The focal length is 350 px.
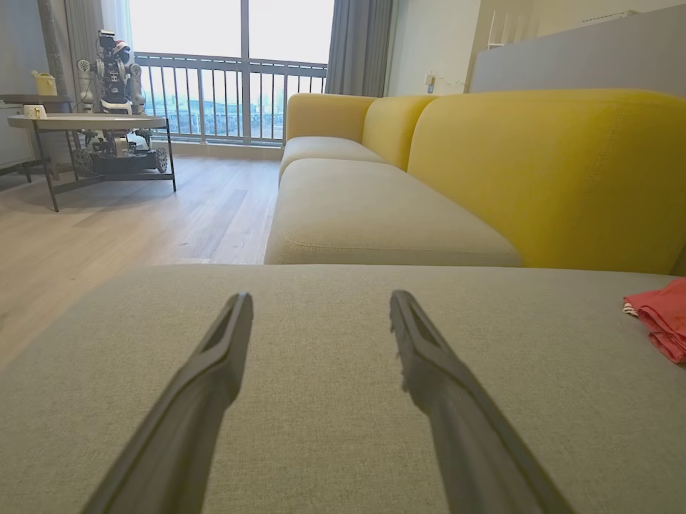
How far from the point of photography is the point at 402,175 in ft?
4.790

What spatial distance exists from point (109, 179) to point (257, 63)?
2.182 meters

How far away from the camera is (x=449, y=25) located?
211.0 centimetres

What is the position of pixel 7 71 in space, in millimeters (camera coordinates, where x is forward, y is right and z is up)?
(2288, -2407, 1346)

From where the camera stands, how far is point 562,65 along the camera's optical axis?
1222 millimetres

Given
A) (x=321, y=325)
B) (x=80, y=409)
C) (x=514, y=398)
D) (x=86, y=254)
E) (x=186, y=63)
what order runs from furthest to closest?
1. (x=186, y=63)
2. (x=86, y=254)
3. (x=321, y=325)
4. (x=514, y=398)
5. (x=80, y=409)

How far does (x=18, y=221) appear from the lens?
5.101ft

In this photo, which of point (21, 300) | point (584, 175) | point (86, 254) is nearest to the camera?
point (584, 175)

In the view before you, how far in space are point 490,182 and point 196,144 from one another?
349.4 cm

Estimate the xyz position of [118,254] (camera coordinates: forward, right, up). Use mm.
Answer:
(1350, -911, 12)

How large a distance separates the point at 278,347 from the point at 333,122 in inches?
110.25

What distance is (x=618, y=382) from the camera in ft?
1.083

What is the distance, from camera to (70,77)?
8.860ft

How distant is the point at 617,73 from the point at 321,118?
218.4cm

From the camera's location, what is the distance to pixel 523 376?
326 mm

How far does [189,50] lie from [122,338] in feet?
13.486

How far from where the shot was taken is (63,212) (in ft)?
5.645

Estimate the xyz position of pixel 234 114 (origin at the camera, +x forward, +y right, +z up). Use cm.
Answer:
(376.7, -118.2, 154.9)

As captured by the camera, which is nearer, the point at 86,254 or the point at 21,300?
the point at 21,300

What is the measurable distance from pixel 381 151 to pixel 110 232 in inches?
61.41

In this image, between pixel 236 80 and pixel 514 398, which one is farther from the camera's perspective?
pixel 236 80

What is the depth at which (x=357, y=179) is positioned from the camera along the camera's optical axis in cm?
125.1

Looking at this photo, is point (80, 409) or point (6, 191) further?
point (6, 191)
